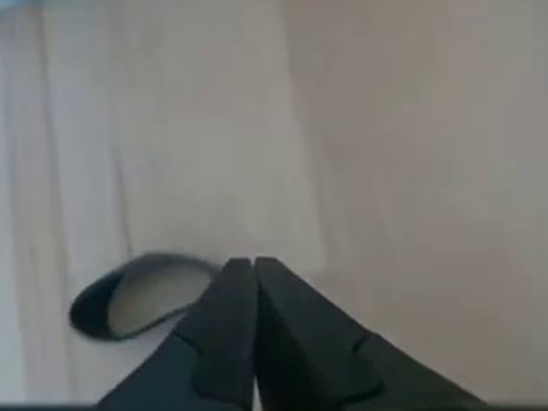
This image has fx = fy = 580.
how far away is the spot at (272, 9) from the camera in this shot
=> About 19.2 centimetres.
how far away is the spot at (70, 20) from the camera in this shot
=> About 21.7 centimetres.
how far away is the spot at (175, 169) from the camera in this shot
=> About 19.5 centimetres.
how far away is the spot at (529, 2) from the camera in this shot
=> About 17.0 centimetres.
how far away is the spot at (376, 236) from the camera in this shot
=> About 17.3 centimetres.
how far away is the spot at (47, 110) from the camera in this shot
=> About 21.5 centimetres.
